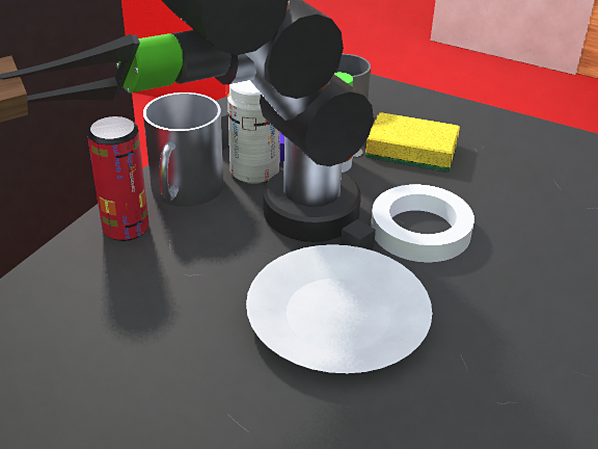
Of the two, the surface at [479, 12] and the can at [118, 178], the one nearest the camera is the can at [118, 178].
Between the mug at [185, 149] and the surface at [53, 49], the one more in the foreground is the mug at [185, 149].
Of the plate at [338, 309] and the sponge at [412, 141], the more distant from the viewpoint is the sponge.
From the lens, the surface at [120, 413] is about 70.7 cm away.
